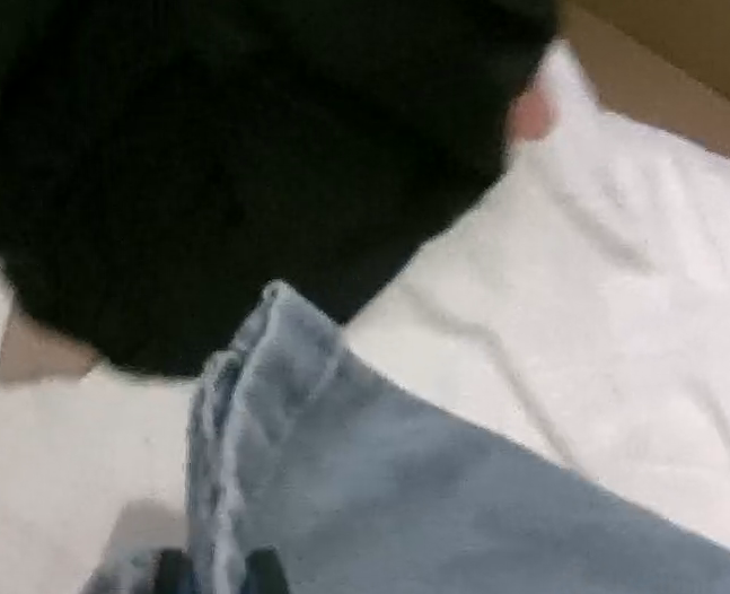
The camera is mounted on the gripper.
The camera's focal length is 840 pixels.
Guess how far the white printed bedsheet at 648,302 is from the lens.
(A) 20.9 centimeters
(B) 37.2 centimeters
(B) 37.2 centimeters

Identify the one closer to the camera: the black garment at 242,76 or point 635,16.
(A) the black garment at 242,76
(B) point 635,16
(A) the black garment at 242,76

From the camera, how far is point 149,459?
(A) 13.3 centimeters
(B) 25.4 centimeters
(B) 25.4 centimeters

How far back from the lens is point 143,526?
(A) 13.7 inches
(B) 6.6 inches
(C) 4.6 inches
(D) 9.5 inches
(D) 9.5 inches

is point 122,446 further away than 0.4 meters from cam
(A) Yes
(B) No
(B) No

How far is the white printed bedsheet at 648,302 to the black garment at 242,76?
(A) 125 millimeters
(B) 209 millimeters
(B) 209 millimeters

